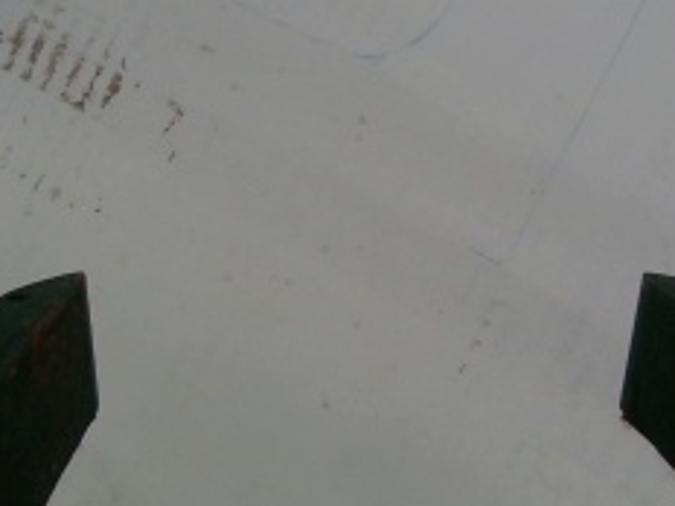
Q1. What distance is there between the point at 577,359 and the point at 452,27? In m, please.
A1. About 0.134 m

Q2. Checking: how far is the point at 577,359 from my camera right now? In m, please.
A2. About 0.230 m

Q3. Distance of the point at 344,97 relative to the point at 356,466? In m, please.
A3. About 0.141 m

